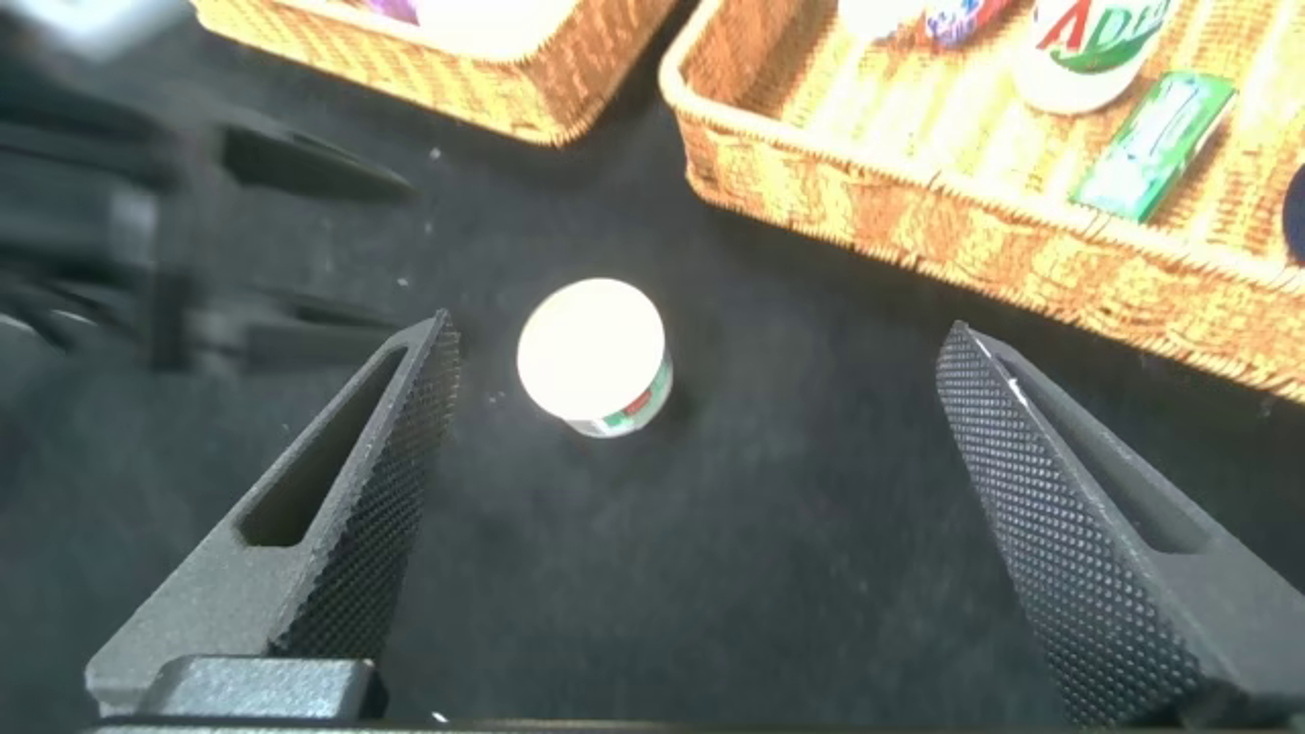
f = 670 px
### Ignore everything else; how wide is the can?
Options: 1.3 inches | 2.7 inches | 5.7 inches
2.7 inches

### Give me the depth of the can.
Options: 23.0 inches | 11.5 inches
11.5 inches

